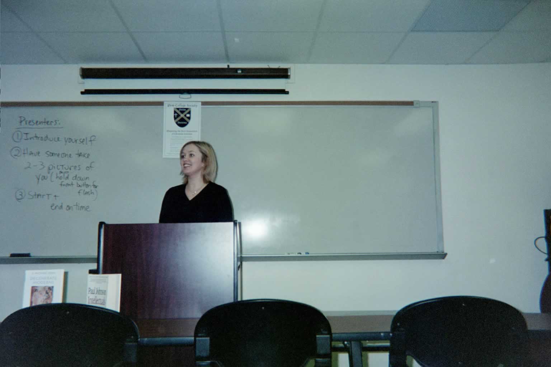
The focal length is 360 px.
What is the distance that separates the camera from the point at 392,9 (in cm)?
228

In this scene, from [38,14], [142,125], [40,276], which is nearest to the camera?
[40,276]

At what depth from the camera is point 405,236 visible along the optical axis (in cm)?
278

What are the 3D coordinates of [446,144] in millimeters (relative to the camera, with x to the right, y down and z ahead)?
(1378, -316, 2920)

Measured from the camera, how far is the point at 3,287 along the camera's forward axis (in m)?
2.68

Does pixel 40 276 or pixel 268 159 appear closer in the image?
pixel 40 276

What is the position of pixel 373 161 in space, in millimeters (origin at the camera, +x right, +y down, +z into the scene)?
(769, -176, 2846)

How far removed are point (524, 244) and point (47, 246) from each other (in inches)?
143

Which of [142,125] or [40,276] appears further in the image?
[142,125]

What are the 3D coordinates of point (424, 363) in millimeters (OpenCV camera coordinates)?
(496, 601, 1208)

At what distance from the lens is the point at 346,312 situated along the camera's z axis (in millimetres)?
1697

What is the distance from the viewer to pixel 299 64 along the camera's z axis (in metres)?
2.97

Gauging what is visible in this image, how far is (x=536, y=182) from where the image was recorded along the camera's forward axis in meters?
2.90

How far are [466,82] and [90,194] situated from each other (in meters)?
3.12

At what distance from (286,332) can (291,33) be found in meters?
2.06

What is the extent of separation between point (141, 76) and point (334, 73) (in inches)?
60.5

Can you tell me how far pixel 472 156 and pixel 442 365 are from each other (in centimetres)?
216

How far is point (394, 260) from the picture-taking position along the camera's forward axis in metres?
2.79

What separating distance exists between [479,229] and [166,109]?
8.65 feet

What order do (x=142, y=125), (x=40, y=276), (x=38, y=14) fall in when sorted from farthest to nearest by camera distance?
(x=142, y=125), (x=38, y=14), (x=40, y=276)

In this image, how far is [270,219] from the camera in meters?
2.76

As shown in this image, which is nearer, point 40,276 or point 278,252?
point 40,276

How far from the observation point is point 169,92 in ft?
9.39
